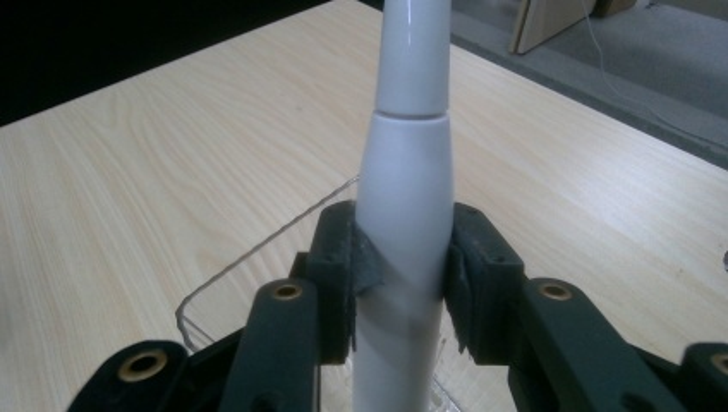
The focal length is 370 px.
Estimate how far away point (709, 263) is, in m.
0.245
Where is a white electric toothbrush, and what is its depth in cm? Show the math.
Pixel: (406, 182)
Opposite edges: (358, 205), (452, 206)
Apparent size = √((452 − 358)² + (206 − 205)²) = 94 px
Real size ≈ 2.2 cm
Depth = focal length × real size / apparent size = 370 × 2.2 / 94 = 8.7 cm
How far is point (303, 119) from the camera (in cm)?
36.4
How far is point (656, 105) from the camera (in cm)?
133.3
